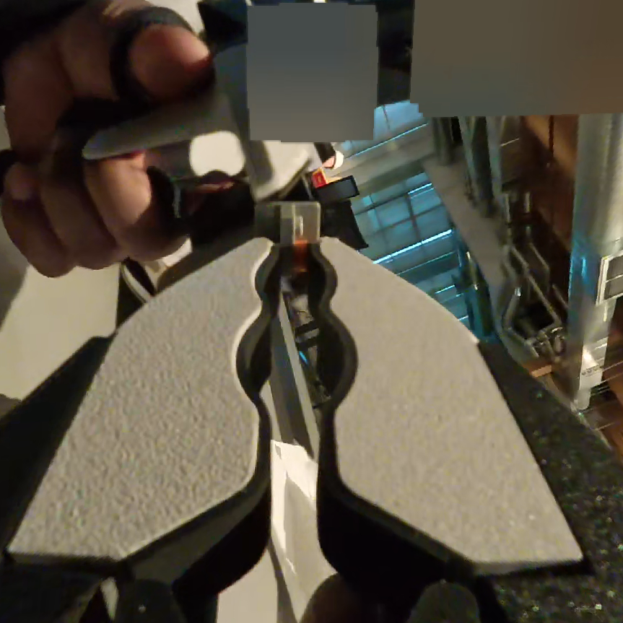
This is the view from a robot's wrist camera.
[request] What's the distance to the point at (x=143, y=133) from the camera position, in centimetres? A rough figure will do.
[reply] Somewhere near 16cm.
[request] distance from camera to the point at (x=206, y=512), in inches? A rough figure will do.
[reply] Maybe 3in.
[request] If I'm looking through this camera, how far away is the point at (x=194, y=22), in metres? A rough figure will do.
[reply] Estimated at 0.40m.
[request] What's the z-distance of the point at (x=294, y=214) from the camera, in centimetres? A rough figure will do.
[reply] Estimated at 13cm.
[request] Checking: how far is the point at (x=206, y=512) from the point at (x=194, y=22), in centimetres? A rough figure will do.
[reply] 41cm or so.
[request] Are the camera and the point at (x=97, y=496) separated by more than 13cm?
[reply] No.
